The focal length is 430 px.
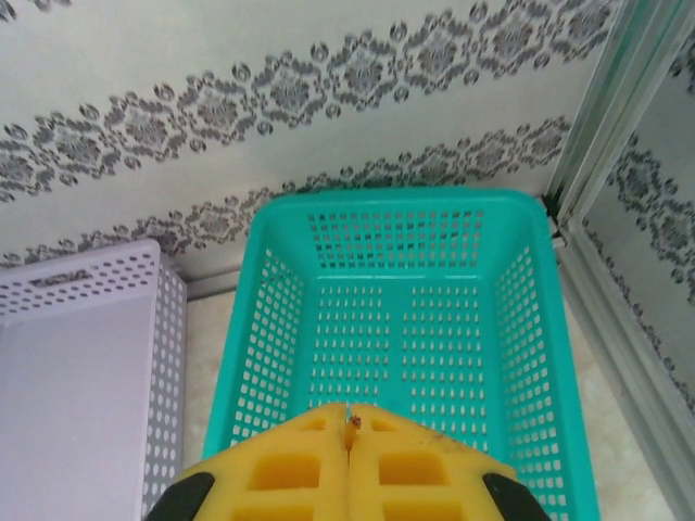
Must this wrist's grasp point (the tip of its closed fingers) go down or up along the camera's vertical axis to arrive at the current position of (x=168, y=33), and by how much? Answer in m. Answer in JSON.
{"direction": "up", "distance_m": 0.189}

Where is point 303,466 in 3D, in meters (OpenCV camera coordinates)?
(-0.007, 0.034, 0.072)

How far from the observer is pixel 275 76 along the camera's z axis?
32.2cm

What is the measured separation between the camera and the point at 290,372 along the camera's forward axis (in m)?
0.416

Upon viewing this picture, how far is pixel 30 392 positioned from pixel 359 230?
1.322 feet

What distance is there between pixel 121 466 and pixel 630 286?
0.550m

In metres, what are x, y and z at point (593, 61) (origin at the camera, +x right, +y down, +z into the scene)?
(0.211, -0.175, 0.363)

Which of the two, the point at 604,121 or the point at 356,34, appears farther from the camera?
the point at 604,121

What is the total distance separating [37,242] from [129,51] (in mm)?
249

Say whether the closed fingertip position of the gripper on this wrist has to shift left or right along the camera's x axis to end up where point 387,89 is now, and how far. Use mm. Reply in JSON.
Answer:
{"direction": "right", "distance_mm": 32}

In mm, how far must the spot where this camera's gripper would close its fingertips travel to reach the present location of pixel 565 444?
249

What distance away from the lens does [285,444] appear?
73mm

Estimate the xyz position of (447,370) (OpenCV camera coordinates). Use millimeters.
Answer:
(96, 101, 409)

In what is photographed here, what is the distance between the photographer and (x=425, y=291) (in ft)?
1.487

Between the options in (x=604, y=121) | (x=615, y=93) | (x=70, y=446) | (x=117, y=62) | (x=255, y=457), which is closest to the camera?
(x=255, y=457)

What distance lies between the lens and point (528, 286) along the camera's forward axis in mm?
357

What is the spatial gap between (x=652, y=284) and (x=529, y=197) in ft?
0.546

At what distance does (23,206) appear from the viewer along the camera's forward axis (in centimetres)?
38.4

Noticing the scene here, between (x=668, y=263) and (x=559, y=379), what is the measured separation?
0.188m

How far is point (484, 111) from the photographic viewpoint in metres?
0.390

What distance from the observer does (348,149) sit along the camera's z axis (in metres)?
0.400

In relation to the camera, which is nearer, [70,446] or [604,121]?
[604,121]

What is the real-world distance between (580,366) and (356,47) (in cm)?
34.3

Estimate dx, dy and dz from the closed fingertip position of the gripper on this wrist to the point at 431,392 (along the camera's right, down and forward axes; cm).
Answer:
(7.9, 8.6, 31.2)

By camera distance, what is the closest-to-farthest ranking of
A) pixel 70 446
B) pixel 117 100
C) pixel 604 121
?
pixel 117 100 < pixel 604 121 < pixel 70 446

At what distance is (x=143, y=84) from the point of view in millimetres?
308
